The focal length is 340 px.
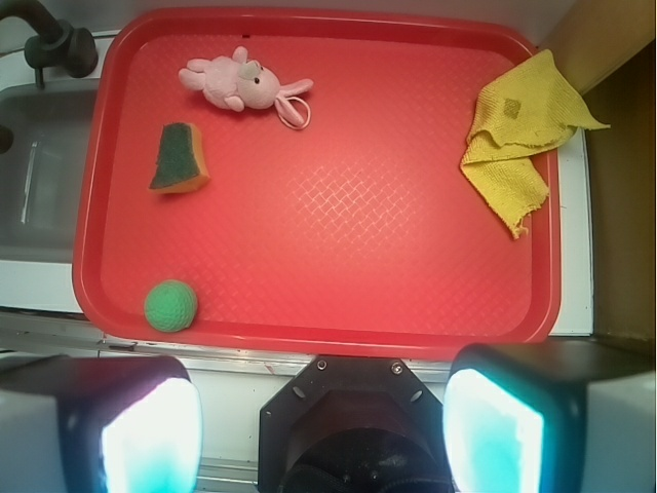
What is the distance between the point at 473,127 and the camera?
0.988 feet

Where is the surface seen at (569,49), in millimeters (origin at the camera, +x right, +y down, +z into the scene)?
(238, -186, 284)

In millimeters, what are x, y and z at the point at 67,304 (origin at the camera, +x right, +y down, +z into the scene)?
(-238, 52, 316)

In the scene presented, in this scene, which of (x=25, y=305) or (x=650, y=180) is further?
(x=25, y=305)

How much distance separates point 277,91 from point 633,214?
321 millimetres

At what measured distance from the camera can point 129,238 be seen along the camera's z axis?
306 millimetres

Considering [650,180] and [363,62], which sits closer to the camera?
[650,180]

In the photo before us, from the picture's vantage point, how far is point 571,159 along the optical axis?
30.8 cm

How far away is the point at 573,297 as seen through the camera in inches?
11.67

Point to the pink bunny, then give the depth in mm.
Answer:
[238,83], 283 mm

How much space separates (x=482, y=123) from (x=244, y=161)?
0.218 meters

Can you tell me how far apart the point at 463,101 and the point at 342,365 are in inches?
10.40

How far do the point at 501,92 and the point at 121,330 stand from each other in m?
0.399

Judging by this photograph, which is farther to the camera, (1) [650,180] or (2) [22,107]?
(2) [22,107]

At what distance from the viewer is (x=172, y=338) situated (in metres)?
0.286

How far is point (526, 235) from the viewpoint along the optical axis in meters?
0.299

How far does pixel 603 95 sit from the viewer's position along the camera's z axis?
11.11 inches

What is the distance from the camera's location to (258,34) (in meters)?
0.321
